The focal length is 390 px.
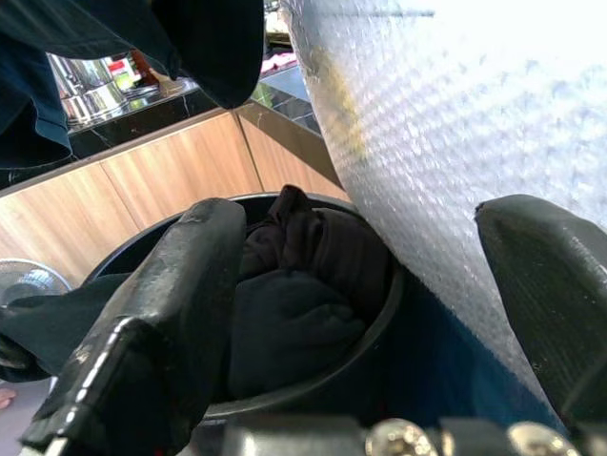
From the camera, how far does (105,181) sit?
0.99 meters

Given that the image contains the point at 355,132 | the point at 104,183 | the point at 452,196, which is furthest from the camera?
the point at 104,183

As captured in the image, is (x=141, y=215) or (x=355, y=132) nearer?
(x=355, y=132)

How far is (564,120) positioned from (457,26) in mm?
44

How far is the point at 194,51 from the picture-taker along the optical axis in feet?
0.93

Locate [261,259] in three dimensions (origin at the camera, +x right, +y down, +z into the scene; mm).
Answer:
(-31, 23, 289)

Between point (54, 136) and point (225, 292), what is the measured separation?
538 mm

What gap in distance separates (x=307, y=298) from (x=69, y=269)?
1.06 m

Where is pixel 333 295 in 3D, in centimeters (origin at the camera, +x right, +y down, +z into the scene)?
(2.1, 4.5, 26.2)

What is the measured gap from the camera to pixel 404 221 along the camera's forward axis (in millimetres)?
239

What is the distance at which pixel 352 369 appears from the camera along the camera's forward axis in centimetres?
24.5

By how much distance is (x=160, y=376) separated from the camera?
2.39 inches

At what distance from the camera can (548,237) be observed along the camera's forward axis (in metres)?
0.07

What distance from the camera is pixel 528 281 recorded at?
79 mm

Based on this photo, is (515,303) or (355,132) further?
(355,132)

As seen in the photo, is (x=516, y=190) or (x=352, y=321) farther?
(x=352, y=321)

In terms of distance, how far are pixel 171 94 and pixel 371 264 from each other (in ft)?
2.97

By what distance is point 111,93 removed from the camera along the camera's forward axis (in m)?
1.02

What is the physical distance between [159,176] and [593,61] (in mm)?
1045

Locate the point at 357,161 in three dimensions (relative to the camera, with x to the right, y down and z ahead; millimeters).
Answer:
(38, -46, 270)

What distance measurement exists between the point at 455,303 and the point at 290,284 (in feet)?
0.34

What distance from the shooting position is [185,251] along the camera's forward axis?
0.07m

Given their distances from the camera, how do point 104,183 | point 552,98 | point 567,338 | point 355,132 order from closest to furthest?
1. point 567,338
2. point 552,98
3. point 355,132
4. point 104,183
